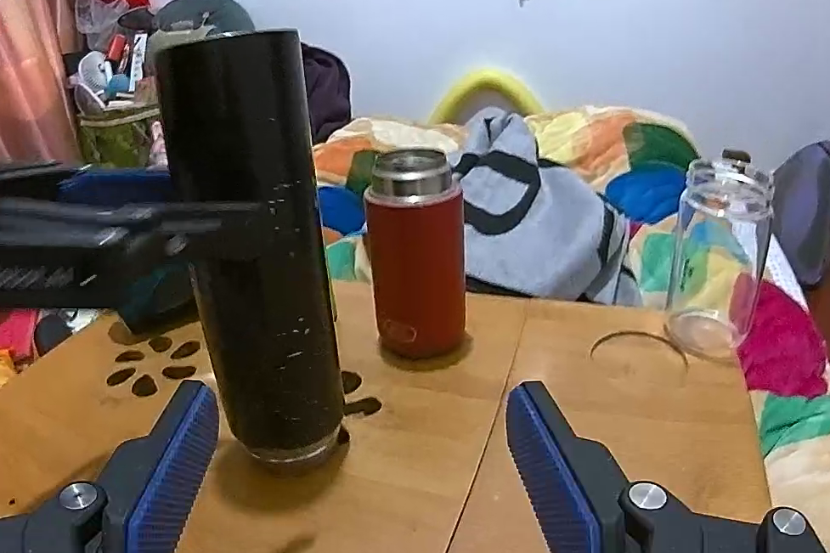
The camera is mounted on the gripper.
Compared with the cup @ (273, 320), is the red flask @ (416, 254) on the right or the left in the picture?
right
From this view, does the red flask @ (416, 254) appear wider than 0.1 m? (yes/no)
no
